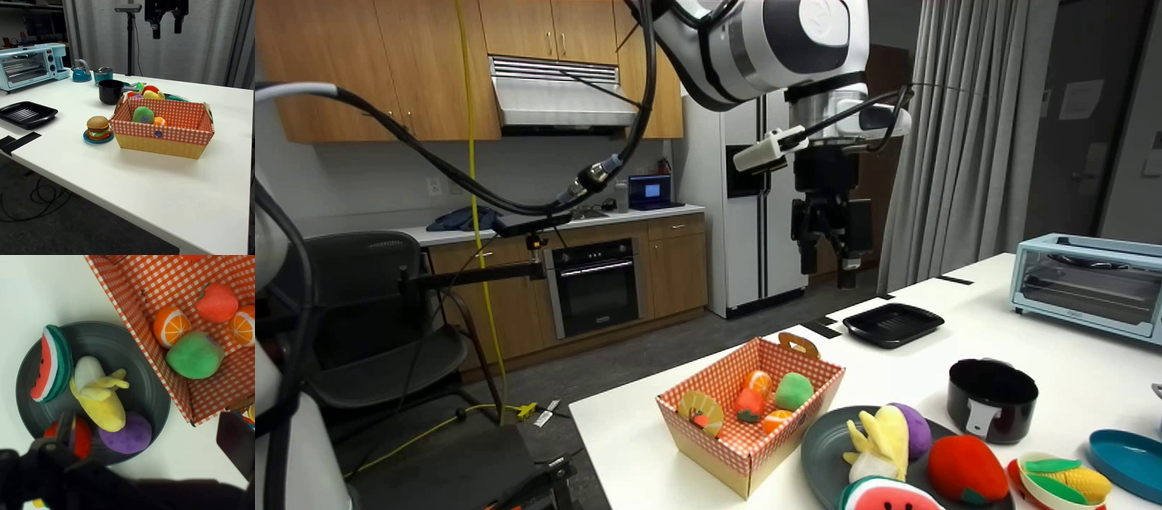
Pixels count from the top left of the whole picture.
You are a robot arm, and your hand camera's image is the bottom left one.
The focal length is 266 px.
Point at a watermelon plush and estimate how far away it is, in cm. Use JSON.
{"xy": [58, 364], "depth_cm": 37.7}
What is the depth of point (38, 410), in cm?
47.7
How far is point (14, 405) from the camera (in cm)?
50.1
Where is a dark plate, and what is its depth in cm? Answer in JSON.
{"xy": [145, 378], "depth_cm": 43.4}
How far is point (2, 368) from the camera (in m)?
0.478
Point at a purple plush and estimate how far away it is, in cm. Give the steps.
Position in the image: (129, 436)
Edge pixels: (107, 446), (149, 423)
Apparent span = sqrt((149 - 107)**2 + (446 - 423)**2) = 48 px
Real span ~ 7.7 cm
Distance from the camera = focal length * real span / apparent span = 266 * 7.7 / 48 = 42.7 cm
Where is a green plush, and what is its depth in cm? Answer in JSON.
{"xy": [195, 356], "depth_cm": 34.4}
